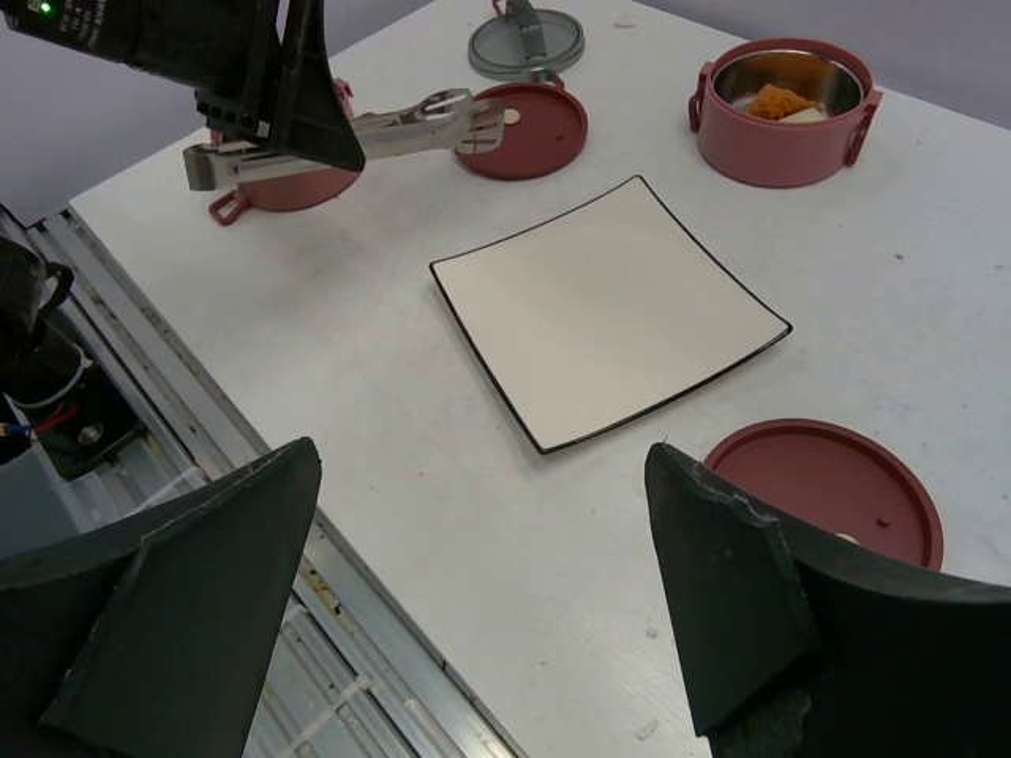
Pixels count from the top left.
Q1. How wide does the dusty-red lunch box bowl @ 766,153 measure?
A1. 16.4 cm.

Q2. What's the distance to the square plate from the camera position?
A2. 50.6 cm.

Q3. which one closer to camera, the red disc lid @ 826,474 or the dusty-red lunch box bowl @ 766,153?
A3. The red disc lid.

